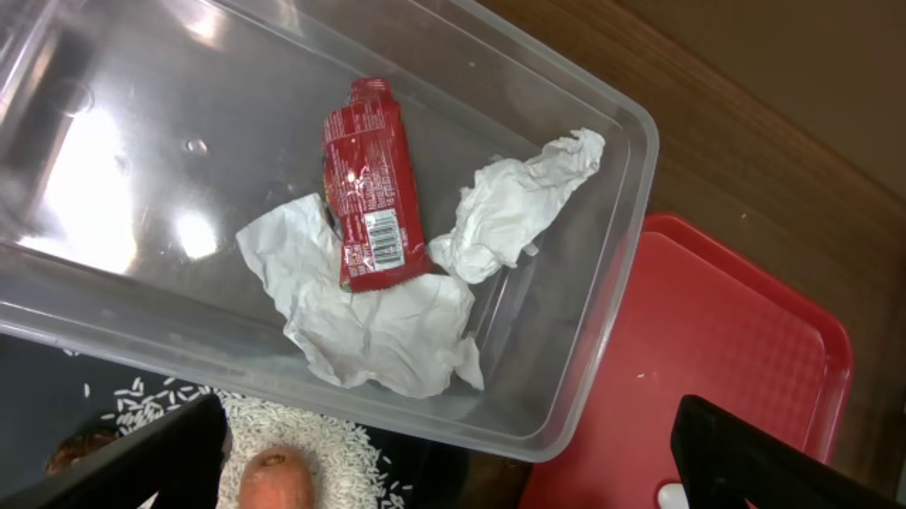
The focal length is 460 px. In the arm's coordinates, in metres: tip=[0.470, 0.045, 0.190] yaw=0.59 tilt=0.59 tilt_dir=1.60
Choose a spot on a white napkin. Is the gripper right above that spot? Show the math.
White napkin: at (382, 337)
Going straight down, the gripper lands at: (349, 328)
Offset right in the picture ≈ 0.021 m
Offset up in the picture ≈ -0.007 m
Picture right, in the arm's axes = (cos(yaw), sin(yaw)) = (cos(0.59), sin(0.59)) = (0.831, 0.556)
Picture up, in the arm's axes = (-sin(yaw), cos(yaw)) = (-0.556, 0.831)
Move = offset right × picture right + offset up × picture up = 0.021 × (0.831, 0.556) + (-0.007) × (-0.556, 0.831) = (0.021, 0.006) m
New position = tip + move = (0.470, 0.045) + (0.021, 0.006) = (0.491, 0.051) m
Length of the move = √(0.021² + 0.006²) = 0.022 m
Lined up (within 0.02 m)? 0.022 ≥ 0.02, so no
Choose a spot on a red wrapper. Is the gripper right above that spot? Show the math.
Red wrapper: at (370, 177)
Going straight down, the gripper lands at: (349, 328)
Offset right in the picture ≈ 0.010 m
Offset up in the picture ≈ 0.081 m
Picture right, in the arm's axes = (cos(yaw), sin(yaw)) = (cos(0.59), sin(0.59)) = (0.831, 0.556)
Picture up, in the arm's axes = (-sin(yaw), cos(yaw)) = (-0.556, 0.831)
Move = offset right × picture right + offset up × picture up = 0.010 × (0.831, 0.556) + 0.081 × (-0.556, 0.831) = (-0.037, 0.073) m
New position = tip + move = (0.470, 0.045) + (-0.037, 0.073) = (0.433, 0.118) m
Length of the move = √((-0.037)² + 0.073²) = 0.082 m
Lined up (within 0.02 m)? 0.082 ≥ 0.02, so no
